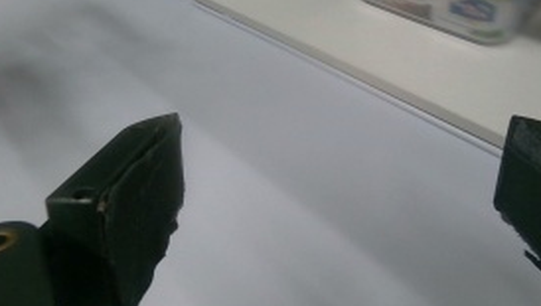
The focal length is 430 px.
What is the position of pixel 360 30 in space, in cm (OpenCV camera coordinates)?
(6.0, -8.2, 27.9)

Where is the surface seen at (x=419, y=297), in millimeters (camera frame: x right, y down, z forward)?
(61, 59, 177)

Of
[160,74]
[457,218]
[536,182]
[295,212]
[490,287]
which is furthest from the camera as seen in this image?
[160,74]

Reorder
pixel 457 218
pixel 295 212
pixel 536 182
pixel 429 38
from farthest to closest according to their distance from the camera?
pixel 429 38 > pixel 295 212 > pixel 457 218 > pixel 536 182

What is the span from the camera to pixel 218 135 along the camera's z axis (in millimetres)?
263

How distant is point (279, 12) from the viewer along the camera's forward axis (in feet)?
1.026

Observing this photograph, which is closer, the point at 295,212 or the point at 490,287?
the point at 490,287

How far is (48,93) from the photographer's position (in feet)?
1.071

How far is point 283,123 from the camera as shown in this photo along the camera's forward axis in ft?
0.844

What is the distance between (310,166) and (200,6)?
0.682 feet

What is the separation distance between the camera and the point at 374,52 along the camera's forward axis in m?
0.262

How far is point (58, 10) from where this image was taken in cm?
41.8

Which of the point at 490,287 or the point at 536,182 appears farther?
the point at 490,287

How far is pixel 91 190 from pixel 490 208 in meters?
0.188

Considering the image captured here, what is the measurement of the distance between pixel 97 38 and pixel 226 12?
0.379 ft

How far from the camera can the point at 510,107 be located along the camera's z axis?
0.211 meters

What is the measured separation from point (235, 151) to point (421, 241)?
0.372 ft

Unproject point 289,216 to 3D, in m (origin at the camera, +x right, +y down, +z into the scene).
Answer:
(0.010, 0.031, 0.216)

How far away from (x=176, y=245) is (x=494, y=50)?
207 mm

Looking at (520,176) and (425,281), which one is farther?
(425,281)

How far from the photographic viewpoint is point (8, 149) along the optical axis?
0.293 meters

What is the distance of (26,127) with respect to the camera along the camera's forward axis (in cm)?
30.5

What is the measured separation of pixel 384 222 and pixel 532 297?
0.216 feet
